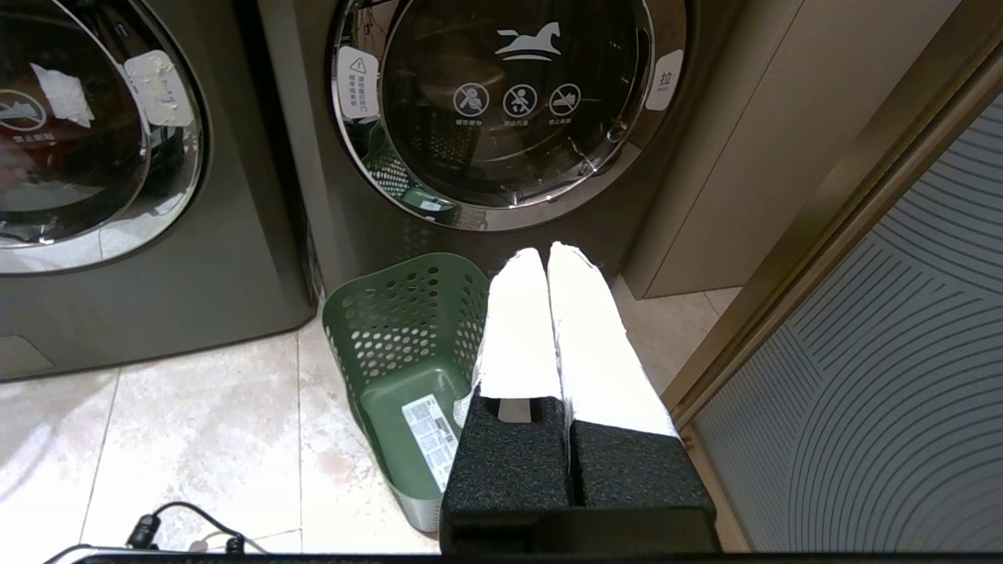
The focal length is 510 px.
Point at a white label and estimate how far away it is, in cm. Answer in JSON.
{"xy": [151, 71], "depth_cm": 61.6}
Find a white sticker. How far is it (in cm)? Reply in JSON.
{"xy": [356, 63], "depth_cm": 64.5}
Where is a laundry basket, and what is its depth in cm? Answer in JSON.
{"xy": [402, 319], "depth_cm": 93.6}
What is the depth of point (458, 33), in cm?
65.3
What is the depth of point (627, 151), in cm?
85.7
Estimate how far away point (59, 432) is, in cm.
90.4
